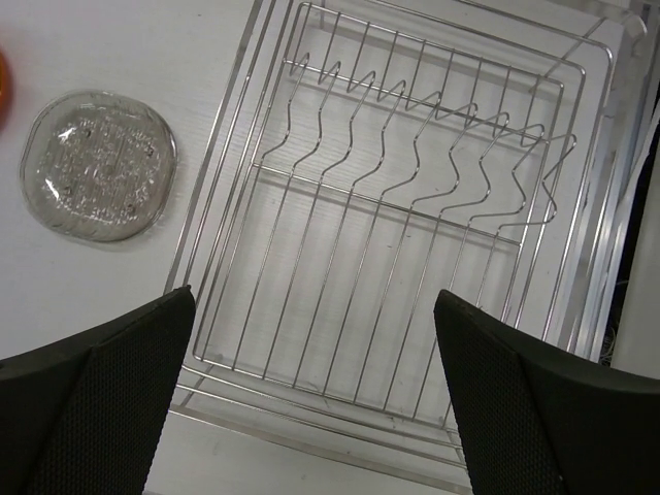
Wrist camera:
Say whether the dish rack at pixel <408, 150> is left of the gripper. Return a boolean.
False
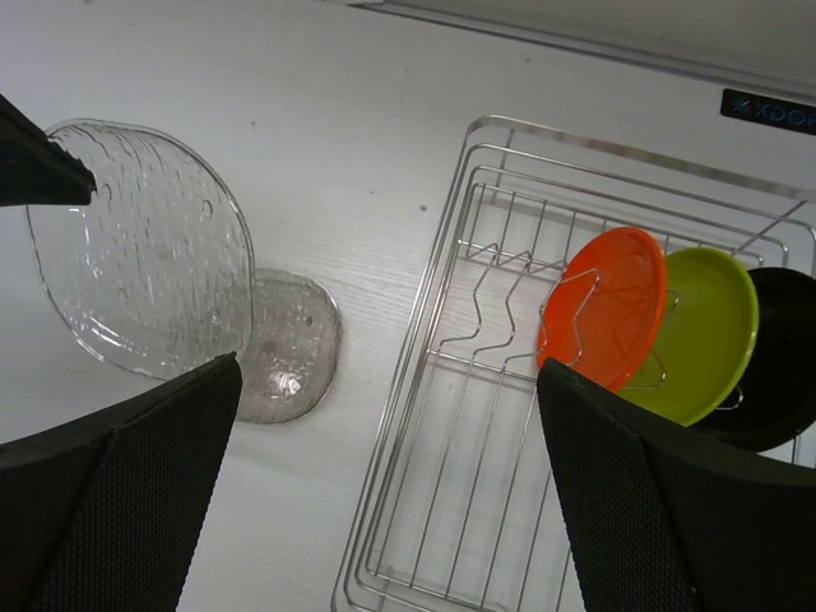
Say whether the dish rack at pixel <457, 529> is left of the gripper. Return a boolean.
False
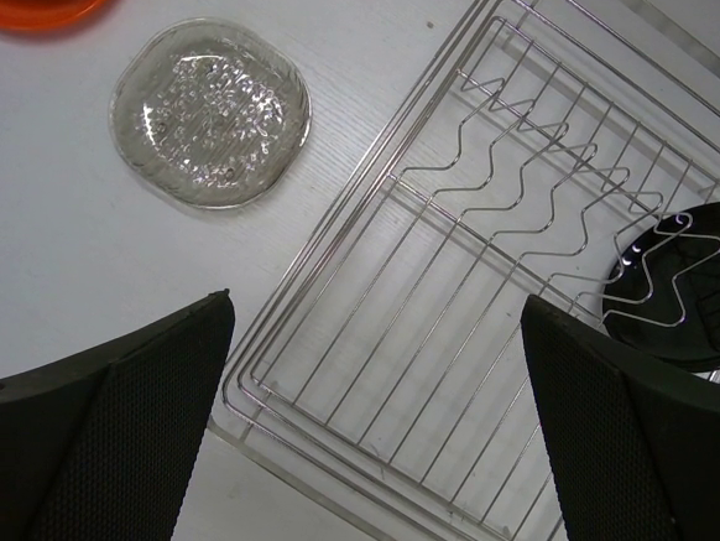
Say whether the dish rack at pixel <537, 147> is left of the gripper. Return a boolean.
False
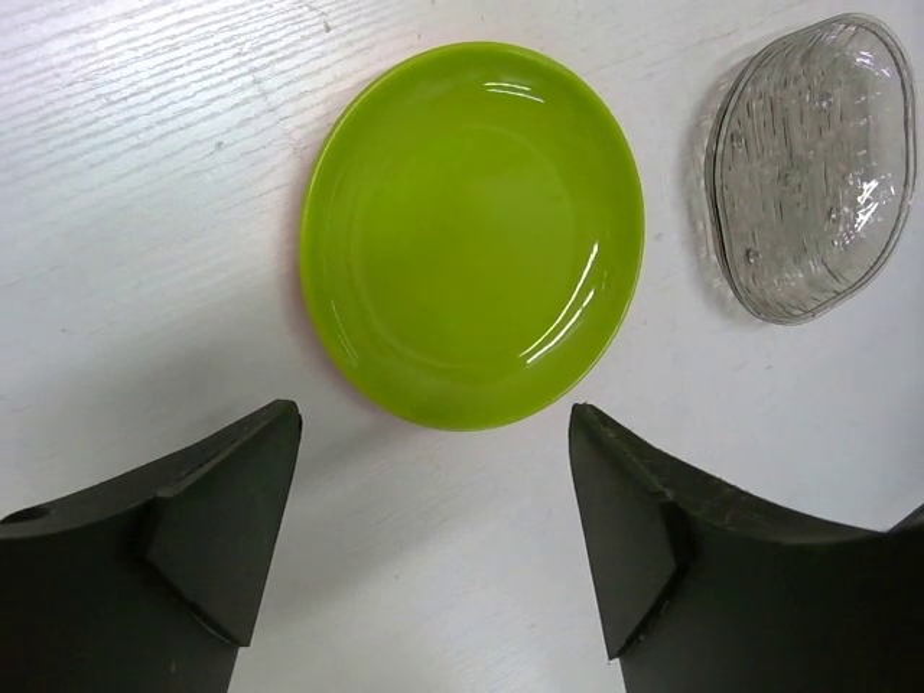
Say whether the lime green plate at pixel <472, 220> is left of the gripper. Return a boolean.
False
